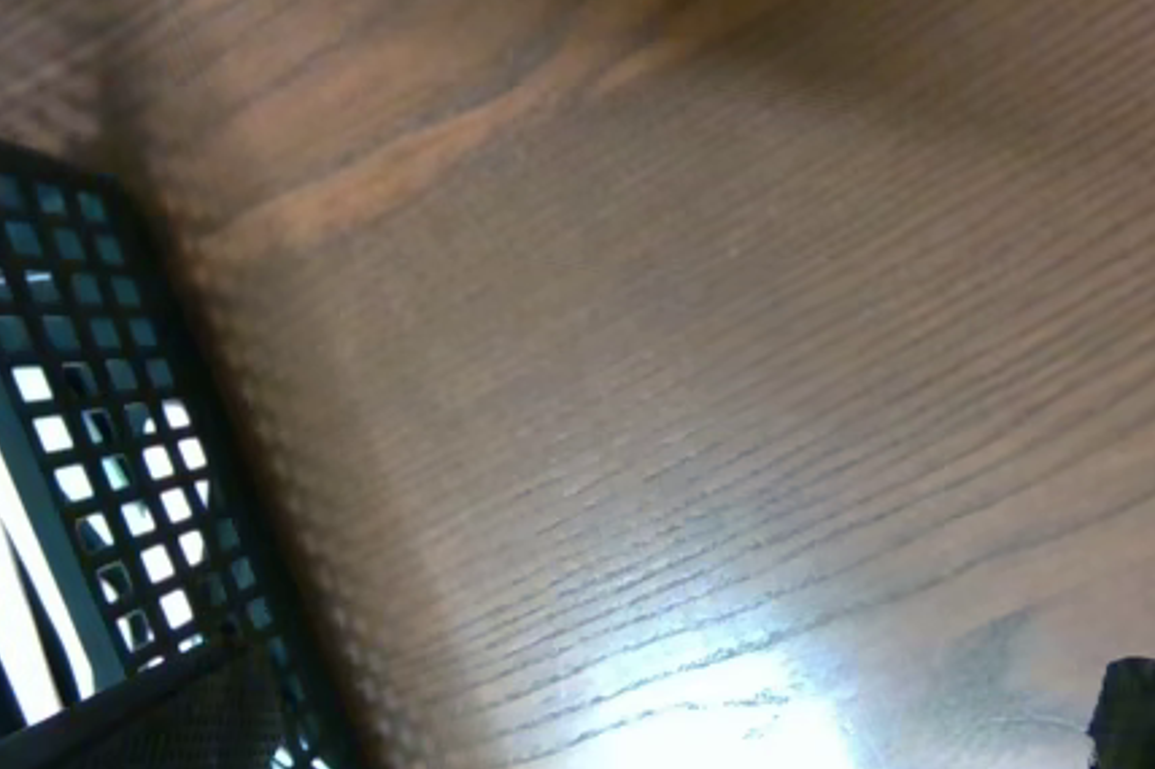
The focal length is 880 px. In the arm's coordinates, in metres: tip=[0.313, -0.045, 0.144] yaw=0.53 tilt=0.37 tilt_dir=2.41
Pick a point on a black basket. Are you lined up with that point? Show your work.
Black basket: at (17, 228)
Spot straight below the gripper: (742, 477)
Gap right in the image ≈ -0.176 m
Gap up in the image ≈ 0.065 m
Image right, in the arm's axes = (cos(yaw), sin(yaw)) = (cos(0.53), sin(0.53)) = (0.863, 0.506)
Image up, in the arm's axes = (-sin(yaw), cos(yaw)) = (-0.506, 0.863)
Move = gap right * image right + gap up * image up = -0.176 * (0.863, 0.506) + 0.065 * (-0.506, 0.863) = (-0.185, -0.033) m
New position = tip + move = (0.313, -0.045) + (-0.185, -0.033) = (0.128, -0.078) m
Distance to move = sqrt((-0.185)^2 + (-0.033)^2) = 0.188 m
Lined up (within 0.02 m)? 0.188 >= 0.02, so no
